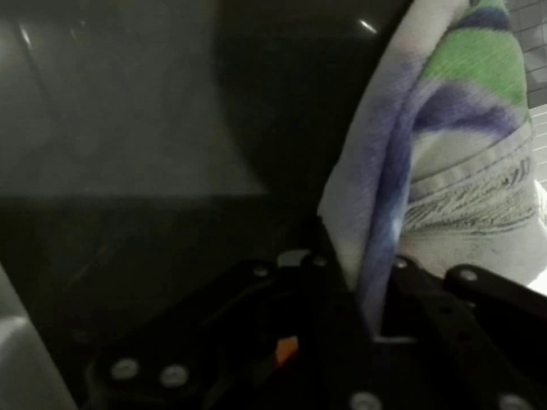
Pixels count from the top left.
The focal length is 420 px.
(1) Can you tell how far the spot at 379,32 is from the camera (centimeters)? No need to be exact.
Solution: 15 centimeters
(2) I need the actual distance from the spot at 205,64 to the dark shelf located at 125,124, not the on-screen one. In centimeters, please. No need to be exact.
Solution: 4 centimeters
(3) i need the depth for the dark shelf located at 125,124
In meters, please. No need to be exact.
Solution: 0.16 meters
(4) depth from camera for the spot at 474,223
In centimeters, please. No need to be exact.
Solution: 15 centimeters
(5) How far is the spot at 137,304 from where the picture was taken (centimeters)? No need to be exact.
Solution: 19 centimeters
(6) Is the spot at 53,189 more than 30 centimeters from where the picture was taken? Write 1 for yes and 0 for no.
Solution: 0
